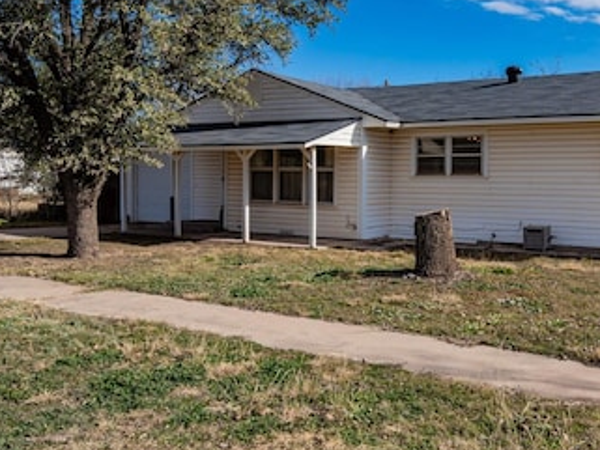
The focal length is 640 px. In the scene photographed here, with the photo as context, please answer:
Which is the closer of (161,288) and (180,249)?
(161,288)

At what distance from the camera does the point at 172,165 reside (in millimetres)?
17605

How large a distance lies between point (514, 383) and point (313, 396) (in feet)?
4.98

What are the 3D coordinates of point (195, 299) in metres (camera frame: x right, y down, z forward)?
(-1.24, 0.90, 8.18)

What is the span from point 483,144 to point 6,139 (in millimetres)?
9157

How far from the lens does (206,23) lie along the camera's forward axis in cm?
1098

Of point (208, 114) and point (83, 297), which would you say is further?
point (208, 114)

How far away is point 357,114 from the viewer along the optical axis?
14.1 m

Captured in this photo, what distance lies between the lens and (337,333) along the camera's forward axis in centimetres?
637

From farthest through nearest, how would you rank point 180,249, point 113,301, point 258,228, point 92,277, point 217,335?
1. point 258,228
2. point 180,249
3. point 92,277
4. point 113,301
5. point 217,335

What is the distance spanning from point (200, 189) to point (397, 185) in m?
6.13

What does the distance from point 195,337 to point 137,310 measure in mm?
1617

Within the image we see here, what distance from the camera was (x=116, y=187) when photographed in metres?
21.0

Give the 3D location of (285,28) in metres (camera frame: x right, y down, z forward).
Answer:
(-0.25, -3.67, 11.89)

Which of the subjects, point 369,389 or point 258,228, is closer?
point 369,389

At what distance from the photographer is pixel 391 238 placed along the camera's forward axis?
14.9 metres

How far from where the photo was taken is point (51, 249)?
45.7ft

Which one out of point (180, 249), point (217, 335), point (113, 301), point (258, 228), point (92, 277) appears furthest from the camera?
point (258, 228)

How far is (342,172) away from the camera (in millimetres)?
14805

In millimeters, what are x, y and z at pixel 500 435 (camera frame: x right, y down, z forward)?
(1205, 1265, 3784)

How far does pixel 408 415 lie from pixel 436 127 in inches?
415

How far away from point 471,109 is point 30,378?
10.9m

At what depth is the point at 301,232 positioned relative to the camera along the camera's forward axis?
15.5 metres
